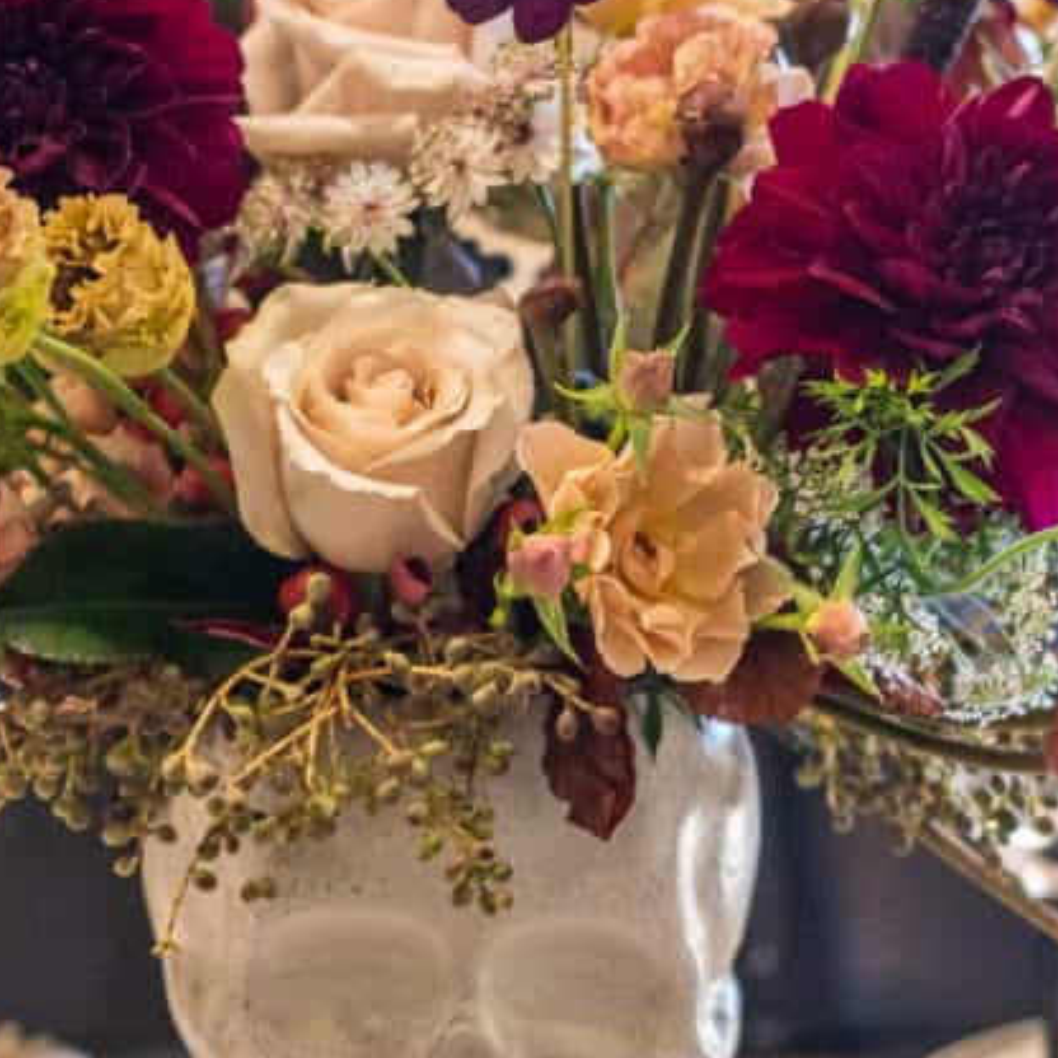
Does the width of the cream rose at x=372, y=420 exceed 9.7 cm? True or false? false
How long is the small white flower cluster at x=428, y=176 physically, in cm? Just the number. 6.6
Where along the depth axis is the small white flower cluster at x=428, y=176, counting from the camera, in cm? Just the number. 93.1
